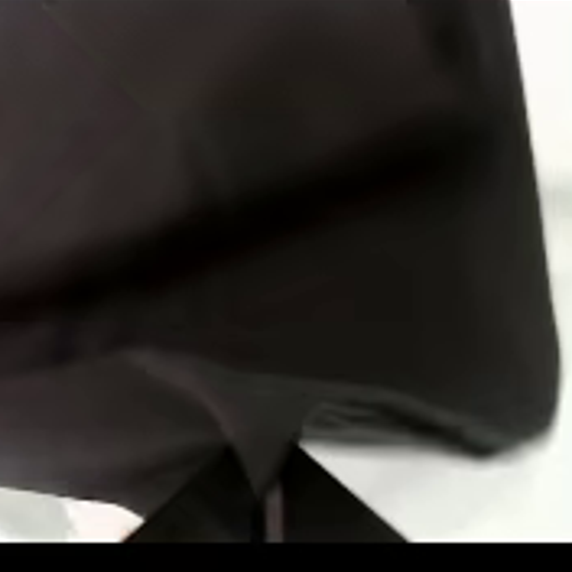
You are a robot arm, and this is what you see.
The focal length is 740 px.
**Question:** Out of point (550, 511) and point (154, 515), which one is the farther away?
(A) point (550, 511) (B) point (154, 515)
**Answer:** A

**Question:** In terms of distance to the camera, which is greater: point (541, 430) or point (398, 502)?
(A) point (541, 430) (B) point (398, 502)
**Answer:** B

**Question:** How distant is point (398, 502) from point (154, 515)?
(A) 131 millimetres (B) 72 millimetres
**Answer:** A

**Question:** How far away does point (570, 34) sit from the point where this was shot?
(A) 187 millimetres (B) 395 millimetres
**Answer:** A

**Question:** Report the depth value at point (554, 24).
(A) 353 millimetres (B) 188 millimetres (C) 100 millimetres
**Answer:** B

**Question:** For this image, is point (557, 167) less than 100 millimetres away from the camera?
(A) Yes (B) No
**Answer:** B

